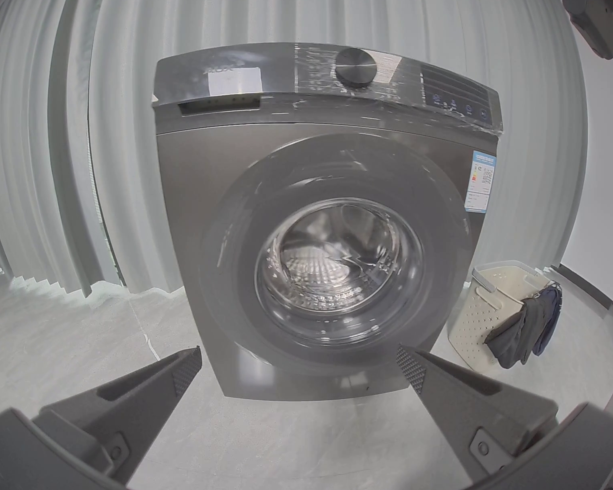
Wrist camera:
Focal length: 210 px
Prompt: Which has the larger depth value, pixel [463, 245] or pixel [210, 102]? Answer in a sentence.
Response: Pixel [463, 245], it's more distant.

Prompt: Which has the larger depth value, pixel [254, 242] or pixel [385, 381]? Answer in a sentence.
Response: Pixel [385, 381], it's more distant.

Prompt: Which has the larger depth value, pixel [289, 399] or pixel [344, 168]? Answer in a sentence.
Response: Pixel [289, 399], it's more distant.

Prompt: Give me the range from the camera to pixel [352, 81]. Measure in cm. Tell me briefly.
Response: Roughly 22.5 cm from the viewpoint.

Prompt: Pixel [289, 399] and pixel [254, 242]: distance? Measure in cm. Tell me briefly.
Response: ~52.0 cm

